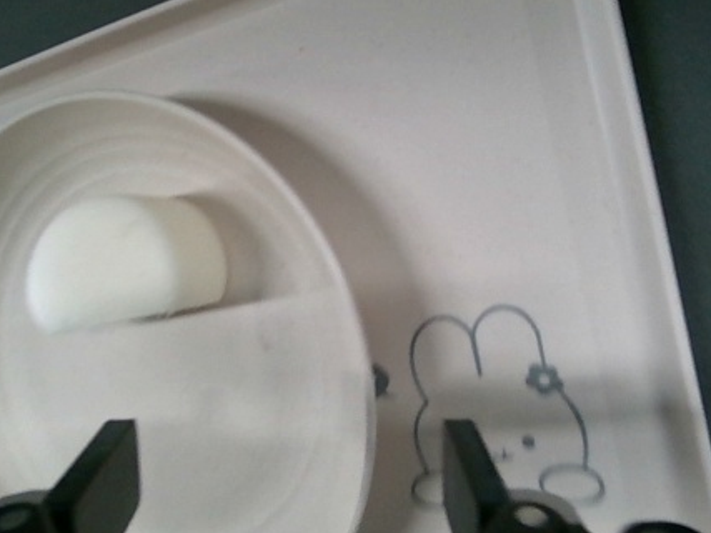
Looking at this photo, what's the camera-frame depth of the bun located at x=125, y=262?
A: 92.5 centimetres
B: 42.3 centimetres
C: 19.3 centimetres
C: 19.3 centimetres
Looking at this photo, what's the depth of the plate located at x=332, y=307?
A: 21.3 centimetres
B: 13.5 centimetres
A: 21.3 centimetres
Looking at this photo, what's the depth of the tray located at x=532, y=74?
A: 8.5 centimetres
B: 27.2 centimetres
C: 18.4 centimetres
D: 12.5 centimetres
C: 18.4 centimetres
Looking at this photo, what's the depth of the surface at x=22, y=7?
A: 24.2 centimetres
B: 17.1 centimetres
A: 24.2 centimetres
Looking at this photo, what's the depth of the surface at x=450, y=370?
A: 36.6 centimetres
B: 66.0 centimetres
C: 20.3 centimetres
C: 20.3 centimetres
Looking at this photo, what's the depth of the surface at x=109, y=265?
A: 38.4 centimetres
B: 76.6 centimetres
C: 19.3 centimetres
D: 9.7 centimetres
C: 19.3 centimetres
